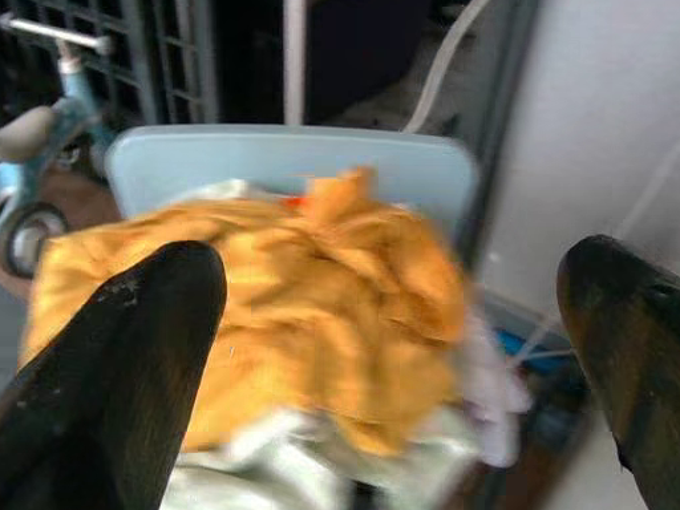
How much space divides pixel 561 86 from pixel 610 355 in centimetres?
92.1

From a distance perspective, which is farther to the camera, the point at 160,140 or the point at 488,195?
the point at 488,195

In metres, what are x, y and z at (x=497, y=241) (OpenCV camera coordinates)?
(0.325, -0.029, 1.108)

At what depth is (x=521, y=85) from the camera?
0.926m

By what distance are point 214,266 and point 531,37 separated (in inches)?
36.23

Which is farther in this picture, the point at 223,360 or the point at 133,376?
the point at 223,360

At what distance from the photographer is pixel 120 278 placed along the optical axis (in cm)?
8.4

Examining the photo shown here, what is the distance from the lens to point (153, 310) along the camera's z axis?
7.5cm

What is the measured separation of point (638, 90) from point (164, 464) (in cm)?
94.4

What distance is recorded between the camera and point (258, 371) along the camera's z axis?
11.86 inches

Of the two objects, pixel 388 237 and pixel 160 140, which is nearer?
pixel 388 237

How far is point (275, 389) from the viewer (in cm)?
29.4

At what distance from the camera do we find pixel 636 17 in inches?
30.79

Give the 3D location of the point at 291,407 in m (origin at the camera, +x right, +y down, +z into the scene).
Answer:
(-0.025, 0.081, 0.293)

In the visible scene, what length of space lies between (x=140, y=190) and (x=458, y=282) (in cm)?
36.2

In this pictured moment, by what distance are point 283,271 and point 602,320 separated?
256mm

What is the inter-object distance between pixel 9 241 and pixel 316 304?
1100 millimetres

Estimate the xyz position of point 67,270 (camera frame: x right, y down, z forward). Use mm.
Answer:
(-201, 11, 409)

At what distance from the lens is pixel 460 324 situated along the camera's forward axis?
334 millimetres

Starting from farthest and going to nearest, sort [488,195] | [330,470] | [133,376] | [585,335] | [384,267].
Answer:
1. [488,195]
2. [384,267]
3. [330,470]
4. [585,335]
5. [133,376]

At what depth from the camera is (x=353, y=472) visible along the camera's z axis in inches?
11.58

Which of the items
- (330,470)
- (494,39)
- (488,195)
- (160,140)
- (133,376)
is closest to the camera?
(133,376)

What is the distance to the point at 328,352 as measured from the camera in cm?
29.8
